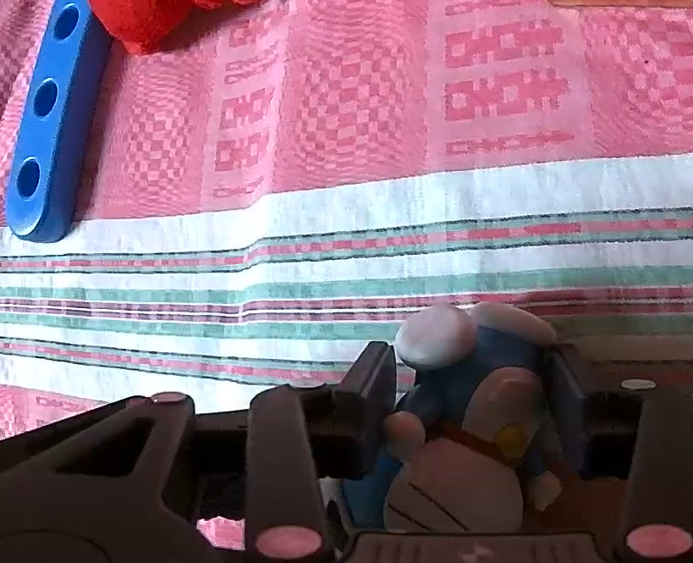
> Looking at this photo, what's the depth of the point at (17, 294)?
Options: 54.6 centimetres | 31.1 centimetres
31.1 centimetres
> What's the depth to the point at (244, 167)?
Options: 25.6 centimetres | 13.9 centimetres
25.6 centimetres
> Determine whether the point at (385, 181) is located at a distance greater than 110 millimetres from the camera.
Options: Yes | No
Yes
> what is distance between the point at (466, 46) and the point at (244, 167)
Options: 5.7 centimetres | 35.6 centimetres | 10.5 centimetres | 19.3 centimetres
10.5 centimetres
